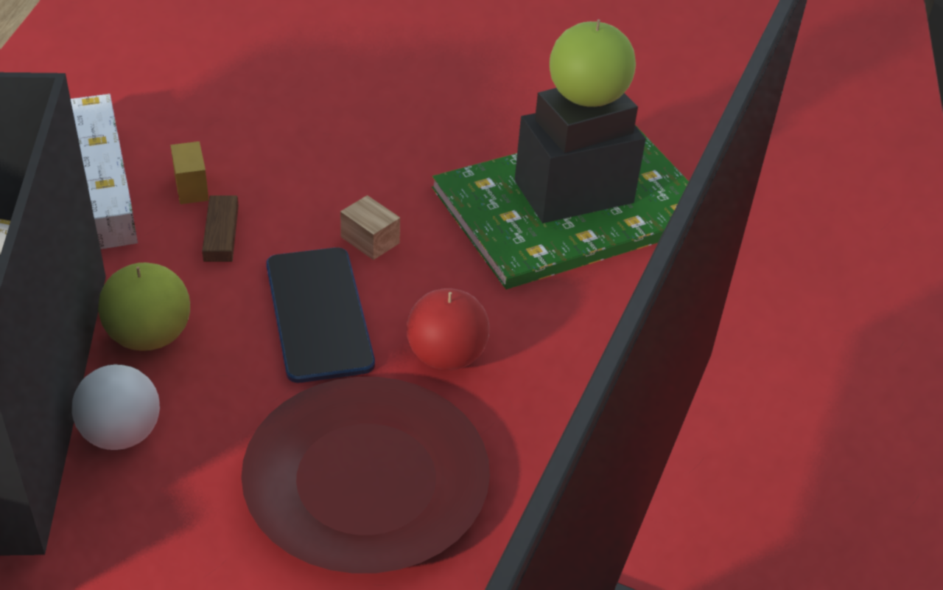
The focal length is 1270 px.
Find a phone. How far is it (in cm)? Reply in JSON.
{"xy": [319, 315], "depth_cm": 112.1}
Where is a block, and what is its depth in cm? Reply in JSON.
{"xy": [370, 227], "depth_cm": 117.3}
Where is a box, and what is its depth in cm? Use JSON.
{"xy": [104, 170], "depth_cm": 120.1}
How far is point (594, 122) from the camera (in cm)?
115.8
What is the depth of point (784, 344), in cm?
113.8
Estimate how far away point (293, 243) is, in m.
1.199
